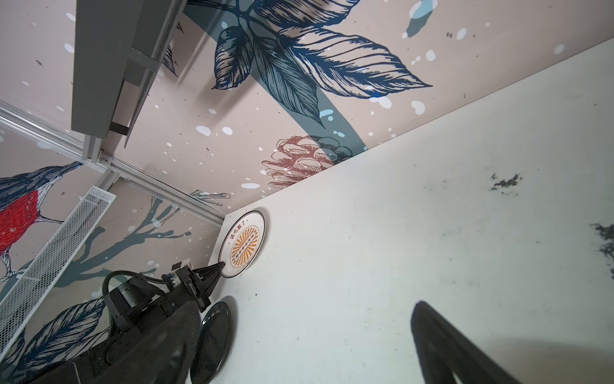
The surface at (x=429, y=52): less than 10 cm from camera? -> nope
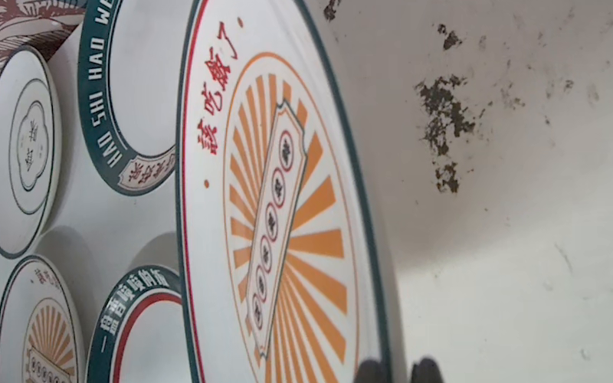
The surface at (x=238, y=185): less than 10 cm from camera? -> nope
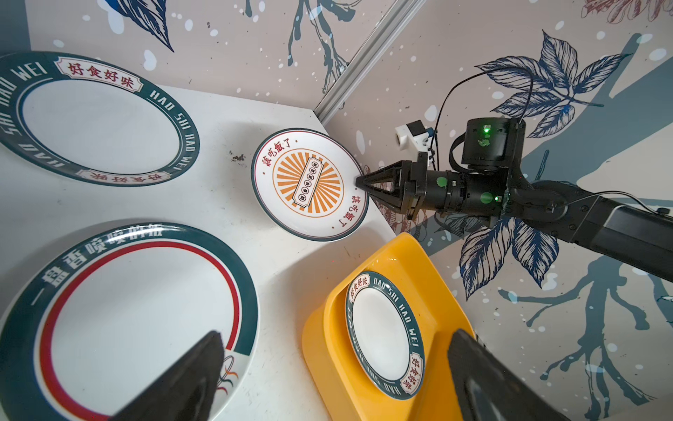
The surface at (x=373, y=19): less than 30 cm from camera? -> nope
